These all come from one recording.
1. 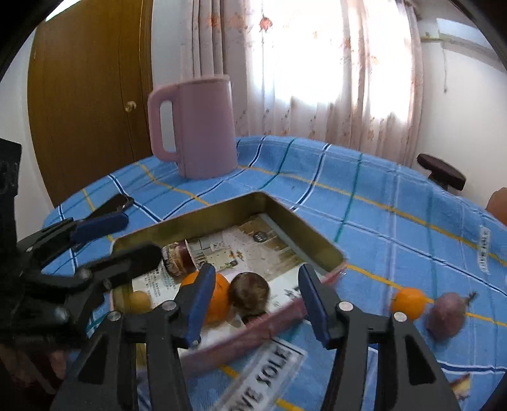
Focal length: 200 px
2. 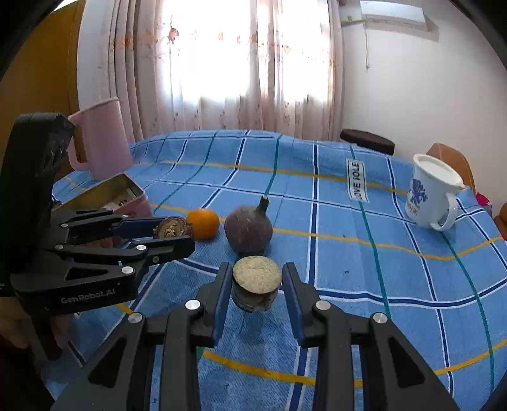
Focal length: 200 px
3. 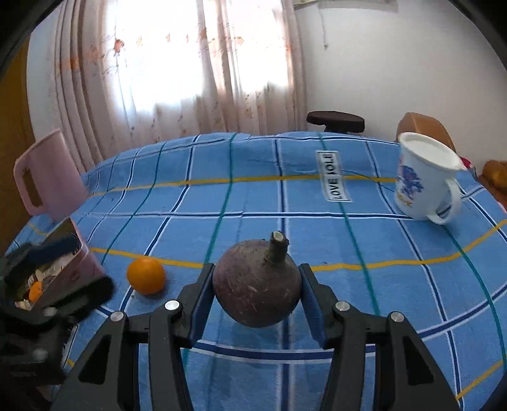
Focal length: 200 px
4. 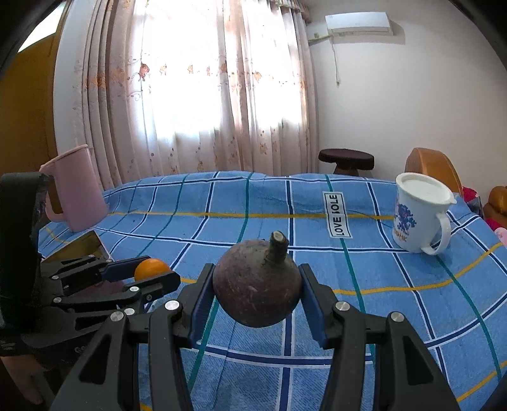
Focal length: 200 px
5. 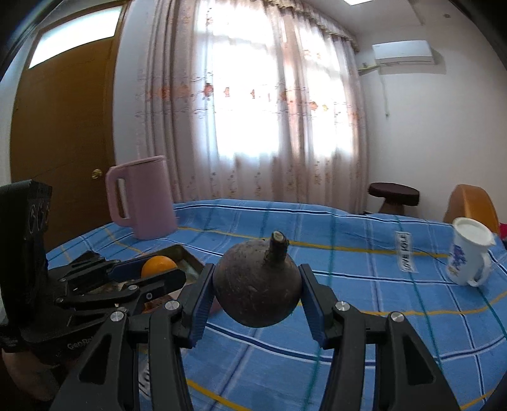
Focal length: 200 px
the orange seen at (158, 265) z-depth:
15.2 centimetres
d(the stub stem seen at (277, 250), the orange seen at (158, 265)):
11.9 centimetres
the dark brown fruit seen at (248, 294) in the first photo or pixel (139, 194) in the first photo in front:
the dark brown fruit seen at (248, 294) in the first photo
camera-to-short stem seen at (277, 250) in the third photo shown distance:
8.4 centimetres
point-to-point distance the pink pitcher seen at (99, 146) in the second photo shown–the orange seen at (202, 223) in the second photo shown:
42.5 centimetres
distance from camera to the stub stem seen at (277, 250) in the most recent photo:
8.3 centimetres
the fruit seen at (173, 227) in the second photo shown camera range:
15.3 centimetres
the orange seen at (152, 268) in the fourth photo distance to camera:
15.0 centimetres
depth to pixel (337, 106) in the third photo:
186.8 centimetres
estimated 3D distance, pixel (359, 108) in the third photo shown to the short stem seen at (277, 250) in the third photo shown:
236.6 centimetres
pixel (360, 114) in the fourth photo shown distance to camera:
179.7 centimetres
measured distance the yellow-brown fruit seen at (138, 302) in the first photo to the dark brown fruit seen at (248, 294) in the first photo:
10.7 centimetres
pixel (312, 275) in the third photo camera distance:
9.9 centimetres
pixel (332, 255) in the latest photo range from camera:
33.7 centimetres
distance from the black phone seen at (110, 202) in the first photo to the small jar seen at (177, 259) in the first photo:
26.7 centimetres
